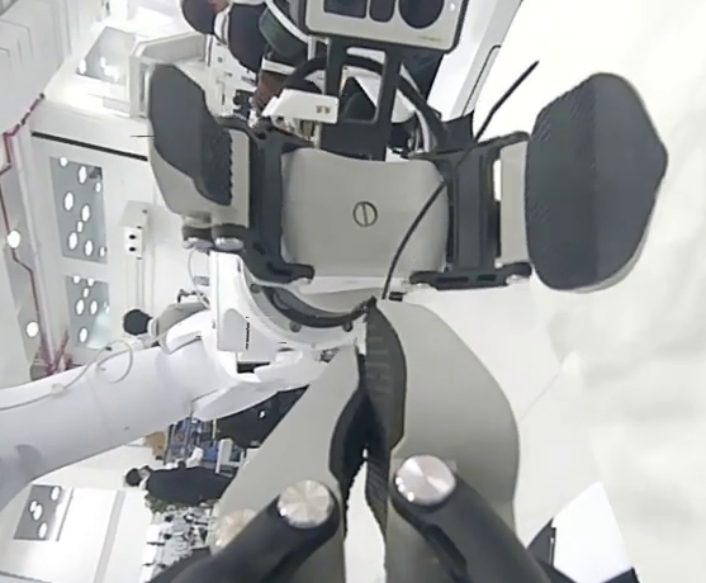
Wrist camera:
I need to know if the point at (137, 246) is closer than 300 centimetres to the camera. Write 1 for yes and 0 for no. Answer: 0
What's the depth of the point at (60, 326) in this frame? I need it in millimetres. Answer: 6096
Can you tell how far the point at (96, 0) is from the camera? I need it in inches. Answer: 241.6
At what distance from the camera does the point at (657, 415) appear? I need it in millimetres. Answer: 252
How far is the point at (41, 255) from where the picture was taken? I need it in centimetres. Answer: 590.5
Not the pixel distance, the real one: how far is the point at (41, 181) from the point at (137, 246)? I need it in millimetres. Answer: 1091
